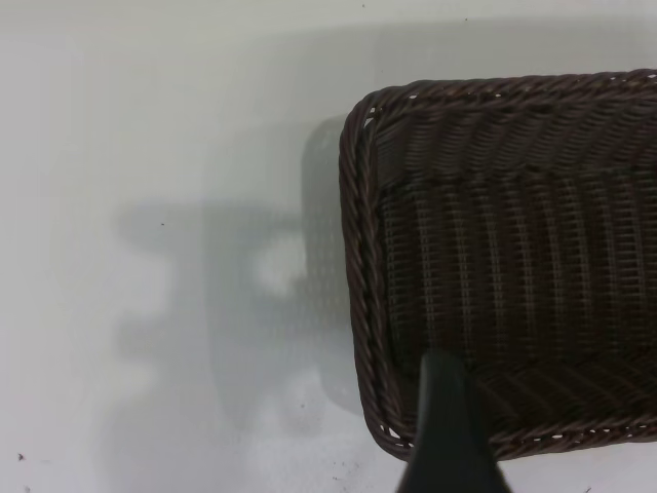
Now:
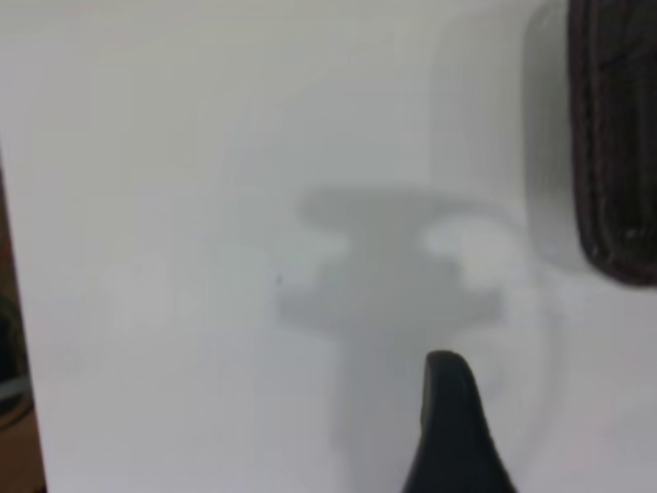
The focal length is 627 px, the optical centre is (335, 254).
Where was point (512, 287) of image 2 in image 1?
[302, 437]
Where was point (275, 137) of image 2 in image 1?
[3, 275]
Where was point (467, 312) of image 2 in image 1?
[253, 472]
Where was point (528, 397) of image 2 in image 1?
out of view
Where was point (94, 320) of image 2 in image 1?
out of view
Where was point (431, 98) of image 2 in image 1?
[201, 226]
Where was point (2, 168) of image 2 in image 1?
out of view
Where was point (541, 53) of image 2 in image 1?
[319, 179]
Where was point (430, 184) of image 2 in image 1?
[204, 325]
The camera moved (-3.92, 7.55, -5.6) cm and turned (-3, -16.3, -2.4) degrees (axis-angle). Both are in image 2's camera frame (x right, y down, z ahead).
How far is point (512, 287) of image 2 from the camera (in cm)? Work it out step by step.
Match in image 1: (302, 437)
Lens distortion: small
Corrected for the turn = (302, 437) rotated by (3, 16.3, 2.4) degrees = (475, 408)
Disparity in y = 408 − 287 = 121 px
Pixels from centre = 408 − 254 = 154 px
Depth = (focal length × move down − pixels from centre × move ahead) / disparity = (627 × 7.55 − 154 × (-5.6)) / 121 = (4733.85 − (-862.4)) / 121 = 5596.25 / 121 = 46.2 cm
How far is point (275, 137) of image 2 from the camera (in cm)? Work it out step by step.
Match in image 1: (3, 275)
Lens distortion: small
Corrected for the turn = (3, 275) rotated by (3, 16.3, 2.4) degrees = (206, 232)
Disparity in y = 232 − 137 = 95 px
Pixels from centre = 232 − 254 = -22 px
Depth = (focal length × move down − pixels from centre × move ahead) / disparity = (627 × 7.55 − (-22) × (-5.6)) / 95 = (4733.85 − 123.2) / 95 = 4610.65 / 95 = 48.5 cm
